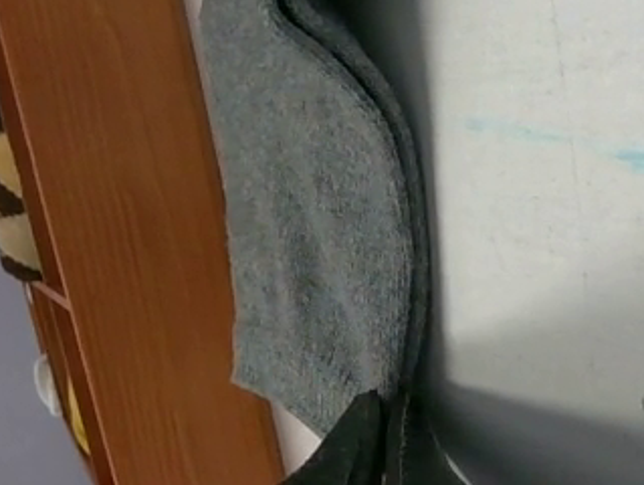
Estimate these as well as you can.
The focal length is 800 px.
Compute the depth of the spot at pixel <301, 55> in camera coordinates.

Close to 5.3 inches.

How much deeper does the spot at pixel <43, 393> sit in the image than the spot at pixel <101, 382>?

It's 9.7 inches farther away.

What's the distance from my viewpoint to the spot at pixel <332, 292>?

6.2 inches or so.

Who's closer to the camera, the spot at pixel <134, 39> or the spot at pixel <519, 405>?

Going with the spot at pixel <519, 405>.

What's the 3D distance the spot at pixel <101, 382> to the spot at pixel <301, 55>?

Straight line: 5.2 inches.

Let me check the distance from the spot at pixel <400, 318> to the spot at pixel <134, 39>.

It's about 5.4 inches.

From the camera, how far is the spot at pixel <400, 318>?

Somewhere near 5.3 inches.

